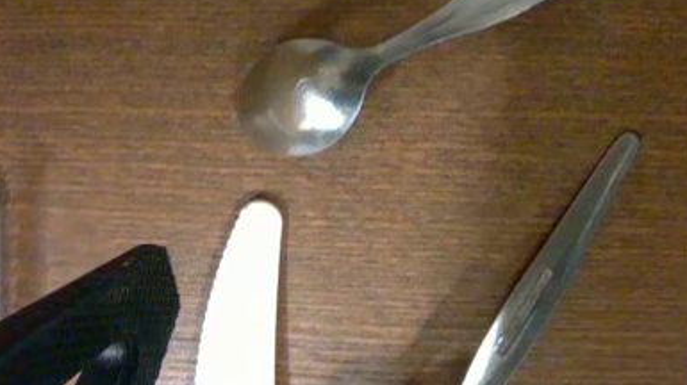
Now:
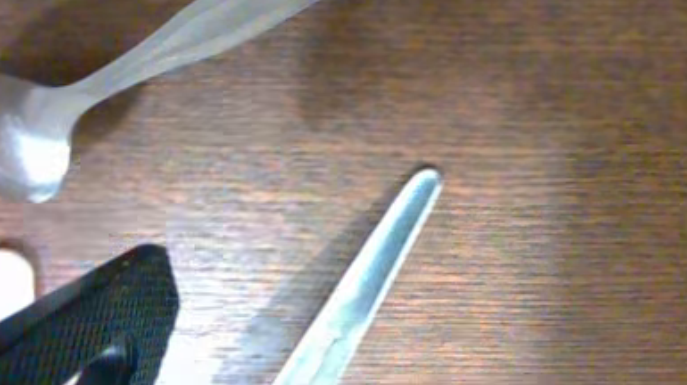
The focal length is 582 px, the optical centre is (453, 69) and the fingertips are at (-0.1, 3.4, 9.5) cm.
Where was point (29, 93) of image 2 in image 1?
[334, 54]
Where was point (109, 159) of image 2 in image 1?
[362, 123]
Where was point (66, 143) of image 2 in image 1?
[359, 98]
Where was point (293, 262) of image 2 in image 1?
[507, 215]
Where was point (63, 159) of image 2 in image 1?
[352, 113]
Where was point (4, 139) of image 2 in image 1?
[296, 98]
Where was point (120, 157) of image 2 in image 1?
[371, 122]
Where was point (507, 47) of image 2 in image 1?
out of view
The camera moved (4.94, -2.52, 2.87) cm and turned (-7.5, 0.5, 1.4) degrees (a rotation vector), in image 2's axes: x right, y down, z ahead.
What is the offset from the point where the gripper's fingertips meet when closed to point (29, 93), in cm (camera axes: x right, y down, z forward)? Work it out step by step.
Same point in image 1: (334, 54)
Lens distortion: small
Without the rotation = (334, 54) rotated by (7.5, -0.5, -1.4) degrees = (326, -20)
Disparity in x = 326 - 29 = 297 px
Pixels from centre = 326 - 453 = -127 px
Depth = (focal length * move right - pixels from centre * move ahead) / disparity = (582 * 4.94 - (-127) * 2.87) / 297 = (2875.08 - (-364.49)) / 297 = 3239.57 / 297 = 10.9 cm
Right of the camera ≈ -8.1 cm
Down from the camera ≈ 0.5 cm
Offset = (right, down, depth) - fingertips = (-8.1, 0.5, 10.9) - (-0.1, 3.4, 9.5) = (-8.0, -2.9, 1.4) cm
Would the fingertips close on that exact spot? no
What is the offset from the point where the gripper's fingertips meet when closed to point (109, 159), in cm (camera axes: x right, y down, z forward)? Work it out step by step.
Same point in image 1: (362, 123)
Lens distortion: small
Without the rotation = (362, 123) rotated by (7.5, -0.5, -1.4) degrees = (358, 49)
Disparity in x = 358 - 109 = 249 px
Pixels from centre = 358 - 453 = -95 px
Depth = (focal length * move right - pixels from centre * move ahead) / disparity = (582 * 4.94 - (-95) * 2.87) / 249 = (2875.08 - (-272.65)) / 249 = 3147.73 / 249 = 12.6 cm
Right of the camera = (x - centre x) * depth / focal length = (109 - 453) * 12.6 / 582 = -7.4 cm
Down from the camera = (y - centre y) * depth / focal length = (159 - 69) * 12.6 / 582 = 1.9 cm
Offset = (right, down, depth) - fingertips = (-7.4, 1.9, 12.6) - (-0.1, 3.4, 9.5) = (-7.3, -1.5, 3.1) cm
Would the fingertips close on that exact spot? no
